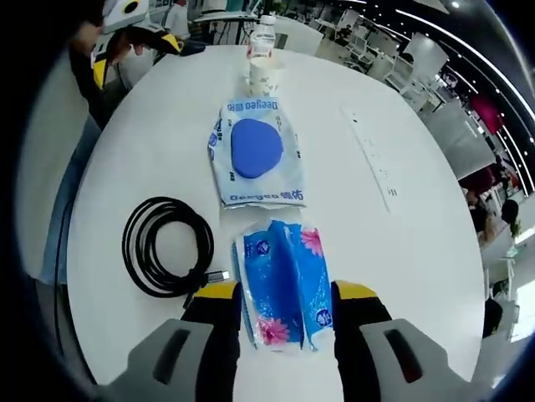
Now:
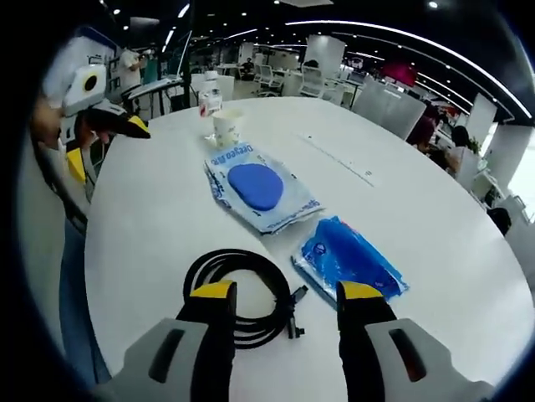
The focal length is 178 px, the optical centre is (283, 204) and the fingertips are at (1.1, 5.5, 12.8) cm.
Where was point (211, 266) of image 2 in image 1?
[160, 210]
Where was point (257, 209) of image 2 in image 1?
[237, 173]
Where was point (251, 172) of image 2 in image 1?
[257, 132]
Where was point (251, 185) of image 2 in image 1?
[247, 145]
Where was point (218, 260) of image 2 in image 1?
[169, 205]
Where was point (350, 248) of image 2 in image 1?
[287, 267]
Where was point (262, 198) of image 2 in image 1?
[248, 163]
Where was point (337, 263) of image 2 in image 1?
[268, 273]
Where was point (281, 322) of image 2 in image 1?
[182, 289]
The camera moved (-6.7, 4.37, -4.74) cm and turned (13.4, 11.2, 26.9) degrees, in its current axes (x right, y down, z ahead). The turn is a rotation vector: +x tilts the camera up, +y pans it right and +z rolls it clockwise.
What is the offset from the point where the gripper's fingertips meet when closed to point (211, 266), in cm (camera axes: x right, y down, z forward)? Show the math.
Match in image 1: (160, 210)
Lens distortion: too large to triangulate
Depth by eye: about 18.5 cm
Right of the camera: about -8.4 cm
Down from the camera: about 7.2 cm
From the fingertips = (right, down, depth) - fingertips = (-8.4, 7.2, 18.5) - (1.1, 5.5, 12.8) = (-9.5, 1.7, 5.7) cm
Between the fingers? no
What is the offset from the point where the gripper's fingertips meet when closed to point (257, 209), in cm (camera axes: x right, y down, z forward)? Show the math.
Match in image 1: (237, 173)
Lens distortion: small
Without the rotation = (237, 173) rotated by (-13.4, -11.2, -26.9) degrees = (198, 247)
Parallax in x = 198 - 257 = -59 px
Pixels from centre = 198 - 283 = -85 px
Depth = (focal length * move right - pixels from centre * move ahead) / parallax = (178 * (-6.7) - (-85) * (-4.74)) / (-59) = (-1192.6 - 402.9) / (-59) = -1595.5 / (-59) = 27.0 cm
Right of the camera = (x - centre x) * depth / focal length = (257 - 283) * 27.0 / 178 = -3.9 cm
Down from the camera = (y - centre y) * depth / focal length = (209 - 204) * 27.0 / 178 = 0.8 cm
From the fingertips = (right, down, depth) - fingertips = (-3.9, 0.8, 27.0) - (1.1, 5.5, 12.8) = (-5.0, -4.7, 14.2) cm
Between the fingers? no
